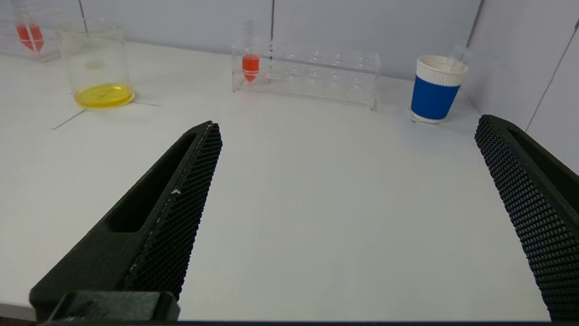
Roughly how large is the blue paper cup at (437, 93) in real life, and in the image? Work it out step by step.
True size ≈ 11.1 cm
Edge pixels: (434, 123), (443, 56)
Apparent size = √((443 − 434)² + (123 − 56)²) = 68 px
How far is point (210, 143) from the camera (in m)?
0.117
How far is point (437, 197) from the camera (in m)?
0.381
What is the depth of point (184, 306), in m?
0.239
